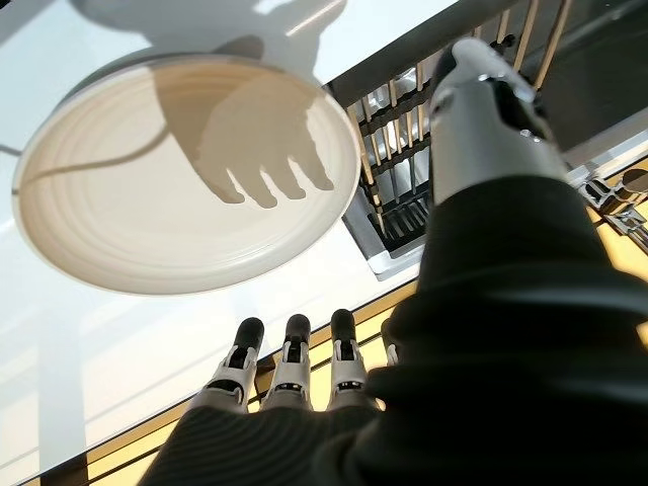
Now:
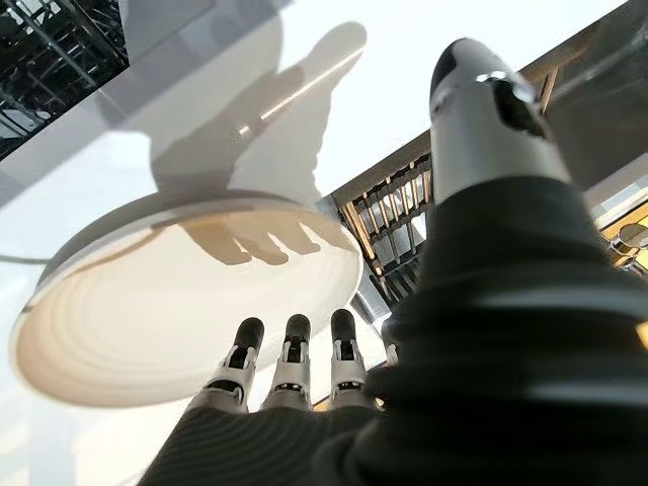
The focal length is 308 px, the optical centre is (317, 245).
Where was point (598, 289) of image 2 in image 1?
on the gripper
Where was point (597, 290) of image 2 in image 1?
on the gripper
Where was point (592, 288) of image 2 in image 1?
on the gripper
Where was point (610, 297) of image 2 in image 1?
on the gripper
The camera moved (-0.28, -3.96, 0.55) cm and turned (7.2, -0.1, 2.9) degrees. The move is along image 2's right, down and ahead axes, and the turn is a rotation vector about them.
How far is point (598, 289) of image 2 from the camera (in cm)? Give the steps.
Match in image 1: it moves with the camera, so can't triangulate
Depth: about 4.3 cm
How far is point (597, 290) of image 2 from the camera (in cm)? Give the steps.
Match in image 1: it moves with the camera, so can't triangulate
Depth: about 4.3 cm
